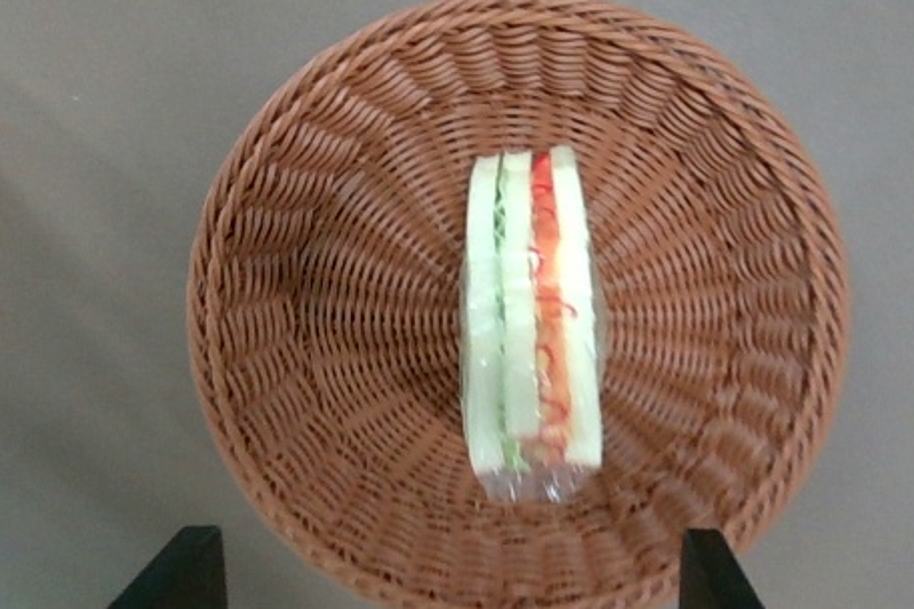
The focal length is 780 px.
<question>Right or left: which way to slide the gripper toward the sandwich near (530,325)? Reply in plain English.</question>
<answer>Right, no doubt.</answer>
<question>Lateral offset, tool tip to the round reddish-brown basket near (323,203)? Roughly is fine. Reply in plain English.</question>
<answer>0.08 m left, more or less.</answer>
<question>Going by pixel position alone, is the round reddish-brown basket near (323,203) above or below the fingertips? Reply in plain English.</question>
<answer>In the picture, the round reddish-brown basket near (323,203) is above the fingertips.</answer>
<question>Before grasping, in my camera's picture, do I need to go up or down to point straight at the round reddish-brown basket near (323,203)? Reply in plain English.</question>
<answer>I'd say up.</answer>
